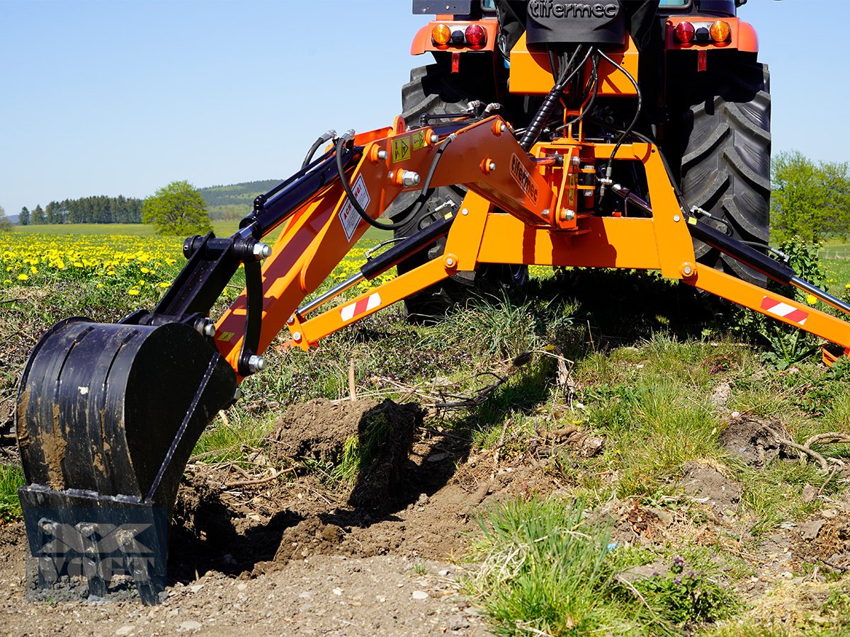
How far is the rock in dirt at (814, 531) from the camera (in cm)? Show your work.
Edges: (800, 525), (824, 525)
Real span ≈ 9.0 cm
Apparent span = 824 − 800 = 24 px
Focal length ≈ 880 px
Distance from the camera = focal length × real span ÷ apparent span = 880 × 9.0 ÷ 24 = 330.0 cm
